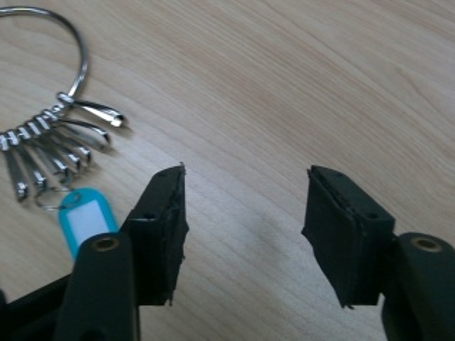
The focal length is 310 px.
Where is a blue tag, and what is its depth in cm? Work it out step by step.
Location: (87, 219)
Endpoints: (63, 228), (109, 208)
Size in pixels = sqrt((109 - 63)**2 + (228 - 208)**2) = 50 px
Actual size ~ 2.1 cm
Distance = focal length * actual size / size in pixels = 310 * 2.1 / 50 = 13.0 cm
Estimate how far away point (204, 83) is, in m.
0.166
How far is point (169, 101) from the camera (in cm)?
16.1
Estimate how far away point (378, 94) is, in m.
0.169
